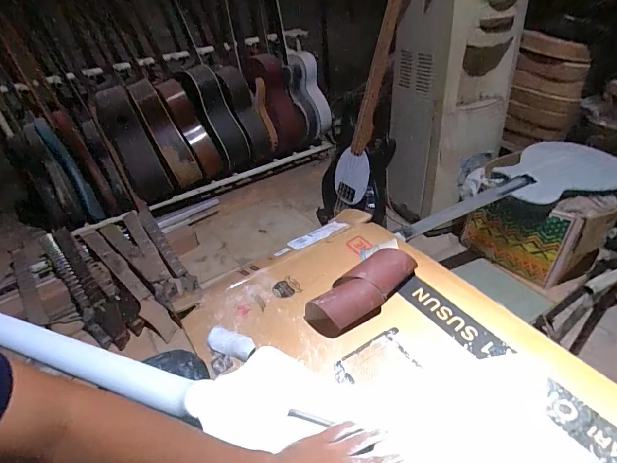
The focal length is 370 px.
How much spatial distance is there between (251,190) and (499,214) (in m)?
1.167

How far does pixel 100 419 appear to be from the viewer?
327mm

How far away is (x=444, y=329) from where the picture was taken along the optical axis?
694 millimetres

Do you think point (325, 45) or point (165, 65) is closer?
point (165, 65)

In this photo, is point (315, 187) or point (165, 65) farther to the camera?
point (315, 187)

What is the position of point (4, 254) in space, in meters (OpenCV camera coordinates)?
(-1.244, 0.095, 1.468)

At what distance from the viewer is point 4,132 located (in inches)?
58.30

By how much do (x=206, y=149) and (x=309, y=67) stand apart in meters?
0.700

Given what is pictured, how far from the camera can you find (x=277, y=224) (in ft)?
5.859

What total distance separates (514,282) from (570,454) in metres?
0.883

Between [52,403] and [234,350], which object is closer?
[52,403]

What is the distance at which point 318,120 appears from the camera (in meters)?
2.077

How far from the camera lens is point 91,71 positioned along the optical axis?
4.911ft

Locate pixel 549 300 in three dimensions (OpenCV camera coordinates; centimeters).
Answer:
(77.9, 22.6, 124.7)

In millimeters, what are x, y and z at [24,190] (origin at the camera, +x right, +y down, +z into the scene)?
(-1264, -182, 1605)

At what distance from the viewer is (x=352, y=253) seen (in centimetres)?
86.7

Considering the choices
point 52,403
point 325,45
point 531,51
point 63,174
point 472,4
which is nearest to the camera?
point 52,403

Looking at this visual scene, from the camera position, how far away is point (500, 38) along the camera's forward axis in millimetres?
1200

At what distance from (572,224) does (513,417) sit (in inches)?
32.81

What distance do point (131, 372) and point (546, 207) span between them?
1.186 m

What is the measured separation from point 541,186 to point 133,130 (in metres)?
1.582

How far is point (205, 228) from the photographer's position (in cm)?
174.0

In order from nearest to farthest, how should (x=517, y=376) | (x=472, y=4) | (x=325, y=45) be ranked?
(x=517, y=376), (x=472, y=4), (x=325, y=45)
